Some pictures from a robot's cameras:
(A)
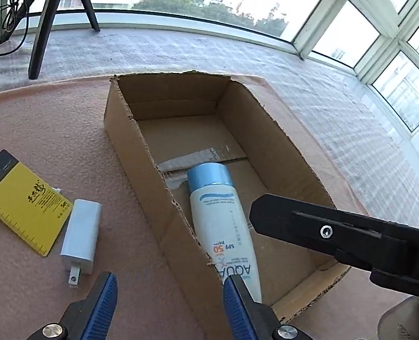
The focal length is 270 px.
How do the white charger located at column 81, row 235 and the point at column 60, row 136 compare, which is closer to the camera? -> white charger located at column 81, row 235
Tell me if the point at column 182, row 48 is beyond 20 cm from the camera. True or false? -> true
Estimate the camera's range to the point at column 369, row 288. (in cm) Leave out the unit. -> 31.8
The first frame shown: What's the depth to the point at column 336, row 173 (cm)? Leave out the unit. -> 45.1
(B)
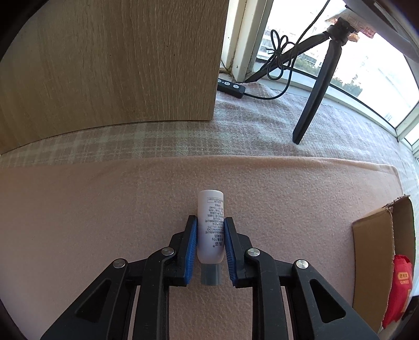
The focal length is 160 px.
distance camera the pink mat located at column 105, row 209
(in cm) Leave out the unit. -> 12.6
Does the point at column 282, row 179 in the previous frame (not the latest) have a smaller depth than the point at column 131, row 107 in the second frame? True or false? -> false
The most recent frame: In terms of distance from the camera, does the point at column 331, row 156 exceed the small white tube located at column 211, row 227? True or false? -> true
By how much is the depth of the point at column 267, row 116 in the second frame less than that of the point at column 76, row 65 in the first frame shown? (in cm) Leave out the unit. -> 13.7
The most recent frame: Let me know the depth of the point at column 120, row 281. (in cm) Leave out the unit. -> 5.3
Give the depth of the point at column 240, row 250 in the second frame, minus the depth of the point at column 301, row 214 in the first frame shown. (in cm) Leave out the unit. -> -2.6
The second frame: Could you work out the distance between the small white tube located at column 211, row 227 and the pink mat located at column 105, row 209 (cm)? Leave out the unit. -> 10.1
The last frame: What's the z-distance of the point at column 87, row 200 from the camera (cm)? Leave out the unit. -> 12.6
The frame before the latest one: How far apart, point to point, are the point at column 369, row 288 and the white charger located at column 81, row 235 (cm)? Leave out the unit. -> 38.1
